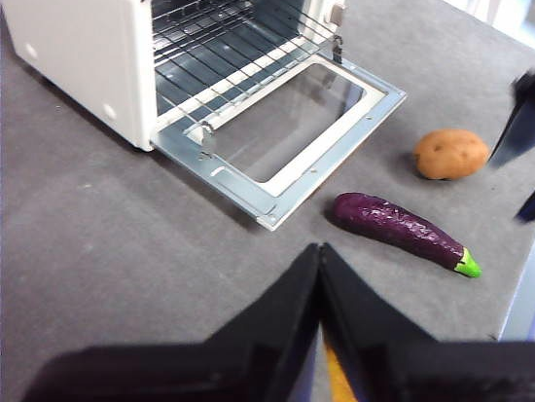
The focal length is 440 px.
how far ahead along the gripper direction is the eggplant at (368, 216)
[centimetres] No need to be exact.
31
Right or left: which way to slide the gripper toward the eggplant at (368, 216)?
right
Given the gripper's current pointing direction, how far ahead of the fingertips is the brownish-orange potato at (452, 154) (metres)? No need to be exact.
0.39
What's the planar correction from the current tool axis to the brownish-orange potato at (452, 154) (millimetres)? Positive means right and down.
+158, +97
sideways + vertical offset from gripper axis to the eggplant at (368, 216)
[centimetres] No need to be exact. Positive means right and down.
+5, +14
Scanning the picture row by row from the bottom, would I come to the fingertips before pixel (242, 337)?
no
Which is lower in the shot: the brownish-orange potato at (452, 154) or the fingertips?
the fingertips
